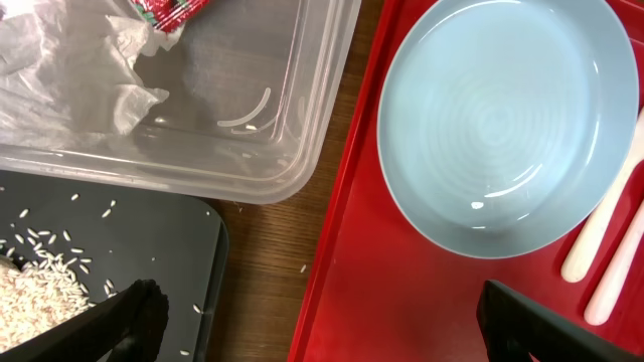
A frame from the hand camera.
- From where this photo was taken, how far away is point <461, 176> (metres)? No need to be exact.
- About 0.23 metres
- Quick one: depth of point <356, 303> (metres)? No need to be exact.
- About 0.24 metres
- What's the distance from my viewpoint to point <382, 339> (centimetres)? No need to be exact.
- About 25 centimetres
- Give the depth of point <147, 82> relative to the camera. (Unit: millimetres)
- About 192 millimetres
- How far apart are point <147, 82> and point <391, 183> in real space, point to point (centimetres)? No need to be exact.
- About 16 centimetres
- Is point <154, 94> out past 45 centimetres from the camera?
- No
